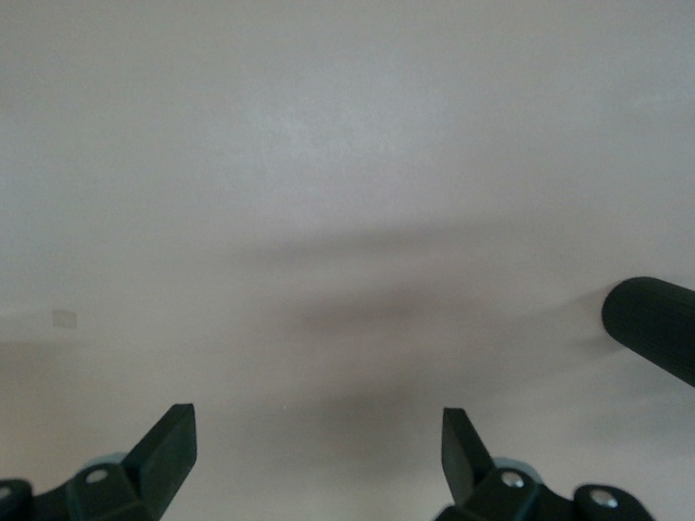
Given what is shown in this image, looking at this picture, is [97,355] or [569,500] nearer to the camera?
[569,500]

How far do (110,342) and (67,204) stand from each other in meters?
0.180

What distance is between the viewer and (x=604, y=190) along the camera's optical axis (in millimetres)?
520

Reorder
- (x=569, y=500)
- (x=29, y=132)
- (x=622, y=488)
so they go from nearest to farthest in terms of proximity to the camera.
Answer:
(x=569, y=500)
(x=29, y=132)
(x=622, y=488)

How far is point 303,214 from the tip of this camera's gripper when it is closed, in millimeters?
373

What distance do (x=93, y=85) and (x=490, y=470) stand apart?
22.13 inches

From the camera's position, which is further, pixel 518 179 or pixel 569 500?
pixel 518 179

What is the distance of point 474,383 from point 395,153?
31.9cm

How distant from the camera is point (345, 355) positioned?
55.0 centimetres

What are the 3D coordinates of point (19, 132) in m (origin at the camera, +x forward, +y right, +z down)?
(0.490, -0.390, -0.152)

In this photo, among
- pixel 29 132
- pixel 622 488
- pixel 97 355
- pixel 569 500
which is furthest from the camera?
pixel 622 488

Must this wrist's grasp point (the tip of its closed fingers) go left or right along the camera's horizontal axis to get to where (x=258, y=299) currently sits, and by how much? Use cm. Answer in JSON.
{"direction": "left", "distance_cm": 10.5}

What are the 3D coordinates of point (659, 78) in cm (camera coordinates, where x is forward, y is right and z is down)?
(49.7, 37.0, -21.9)

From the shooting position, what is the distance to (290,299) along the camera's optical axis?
534 mm

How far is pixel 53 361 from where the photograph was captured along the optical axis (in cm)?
54.1

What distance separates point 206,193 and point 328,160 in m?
0.152

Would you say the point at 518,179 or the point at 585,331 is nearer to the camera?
the point at 518,179

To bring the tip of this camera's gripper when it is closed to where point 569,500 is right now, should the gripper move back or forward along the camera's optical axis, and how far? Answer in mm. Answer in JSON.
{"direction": "back", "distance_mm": 61}

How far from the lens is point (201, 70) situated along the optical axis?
481 mm

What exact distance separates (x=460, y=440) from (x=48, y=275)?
0.571 m

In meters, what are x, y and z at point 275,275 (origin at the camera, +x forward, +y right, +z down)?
(0.528, -0.094, 0.016)

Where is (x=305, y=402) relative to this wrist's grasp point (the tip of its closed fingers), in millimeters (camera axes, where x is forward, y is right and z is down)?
(396, -49, 127)

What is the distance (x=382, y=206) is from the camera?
51.6 cm

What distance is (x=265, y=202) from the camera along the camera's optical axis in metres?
0.511

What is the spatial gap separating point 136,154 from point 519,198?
467mm

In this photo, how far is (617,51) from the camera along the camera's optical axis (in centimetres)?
49.0

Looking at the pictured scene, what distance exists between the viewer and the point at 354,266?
1.734 ft
